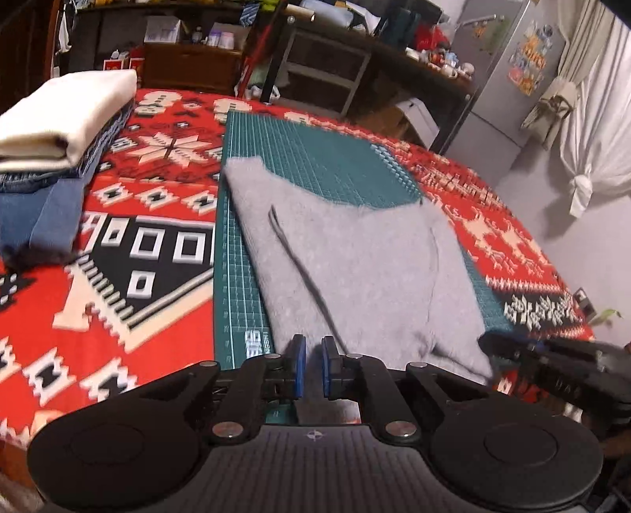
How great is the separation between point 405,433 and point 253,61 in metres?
1.428

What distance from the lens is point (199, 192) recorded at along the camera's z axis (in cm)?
25.3

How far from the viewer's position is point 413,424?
6.1 cm

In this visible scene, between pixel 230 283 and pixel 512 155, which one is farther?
pixel 512 155

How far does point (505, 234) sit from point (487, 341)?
0.354 metres

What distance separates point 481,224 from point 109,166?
0.547 metres

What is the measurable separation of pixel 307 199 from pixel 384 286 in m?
0.107

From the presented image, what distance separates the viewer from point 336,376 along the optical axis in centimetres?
10.4

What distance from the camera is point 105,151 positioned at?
0.246m

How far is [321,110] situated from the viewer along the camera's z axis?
1.507 metres

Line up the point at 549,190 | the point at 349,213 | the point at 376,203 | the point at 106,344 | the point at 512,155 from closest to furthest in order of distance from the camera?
the point at 106,344 → the point at 349,213 → the point at 376,203 → the point at 549,190 → the point at 512,155

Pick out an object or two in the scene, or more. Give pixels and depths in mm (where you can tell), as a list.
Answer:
- fridge (512, 79): 999 mm
- green cutting mat (315, 158): 381 mm
- grey knit garment (355, 268): 225 mm
- white curtain (591, 138)
- red patterned blanket (138, 189): 228 mm

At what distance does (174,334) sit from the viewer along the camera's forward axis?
0.526ft

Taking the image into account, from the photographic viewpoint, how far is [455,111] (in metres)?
1.234

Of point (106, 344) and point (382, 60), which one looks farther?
point (382, 60)

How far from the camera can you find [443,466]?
1.77 inches

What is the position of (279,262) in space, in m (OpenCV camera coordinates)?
(-0.025, -0.009, 0.202)

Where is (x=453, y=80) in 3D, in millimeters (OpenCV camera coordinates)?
(692, -979, 1112)
